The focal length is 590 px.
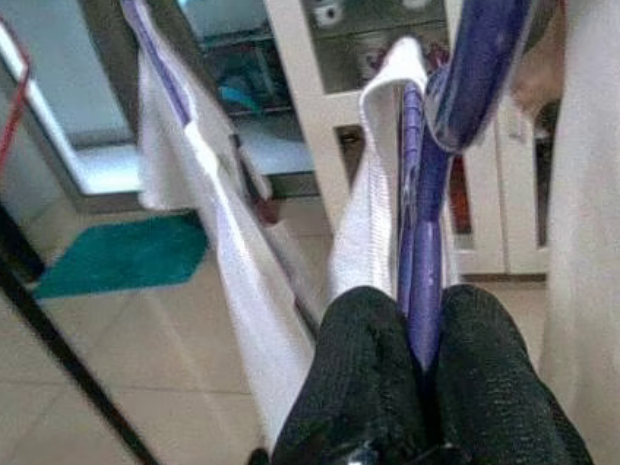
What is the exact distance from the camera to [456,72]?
6.7 cm

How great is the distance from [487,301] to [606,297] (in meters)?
0.497

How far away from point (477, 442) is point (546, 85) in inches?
18.59

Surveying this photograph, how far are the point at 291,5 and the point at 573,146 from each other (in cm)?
69.3

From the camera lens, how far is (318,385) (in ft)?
0.226

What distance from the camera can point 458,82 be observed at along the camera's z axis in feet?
0.221

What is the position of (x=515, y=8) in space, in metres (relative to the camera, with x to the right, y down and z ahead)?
(0.021, -0.023, 0.060)

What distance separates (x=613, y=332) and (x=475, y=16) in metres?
0.547

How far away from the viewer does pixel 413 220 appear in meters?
0.088

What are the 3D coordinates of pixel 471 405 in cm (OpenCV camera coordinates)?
(1.8, 2.0, 6.4)

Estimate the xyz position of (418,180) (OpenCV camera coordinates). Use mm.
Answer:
(16, -7, 84)

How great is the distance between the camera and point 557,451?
58 millimetres

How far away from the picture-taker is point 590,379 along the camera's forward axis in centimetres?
56.2

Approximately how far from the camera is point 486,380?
67 mm

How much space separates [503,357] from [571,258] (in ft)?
1.663

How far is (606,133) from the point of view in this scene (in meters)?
0.435

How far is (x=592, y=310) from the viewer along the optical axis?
535 mm
